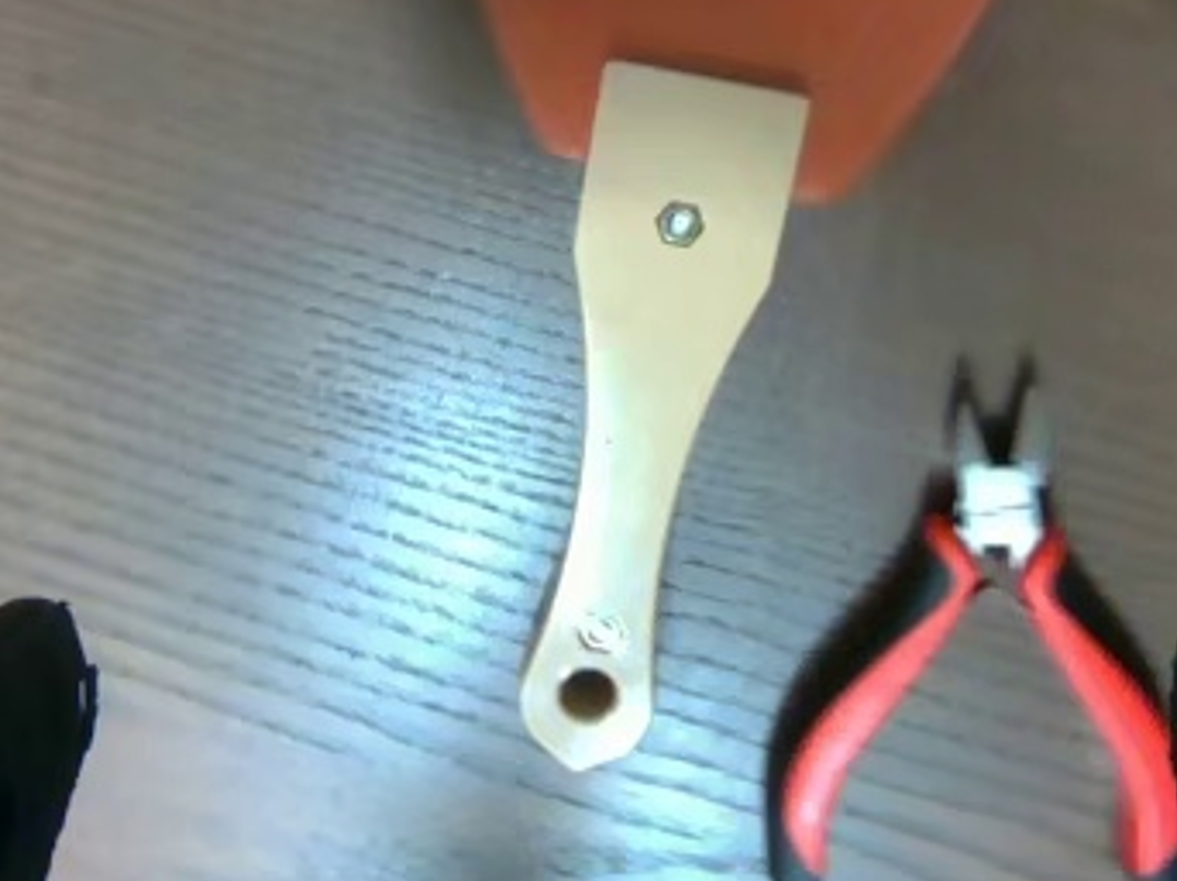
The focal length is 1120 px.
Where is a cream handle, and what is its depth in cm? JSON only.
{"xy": [700, 139], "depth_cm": 17.9}
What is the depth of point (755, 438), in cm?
20.7
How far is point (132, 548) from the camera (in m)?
0.21
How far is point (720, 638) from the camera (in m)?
0.22
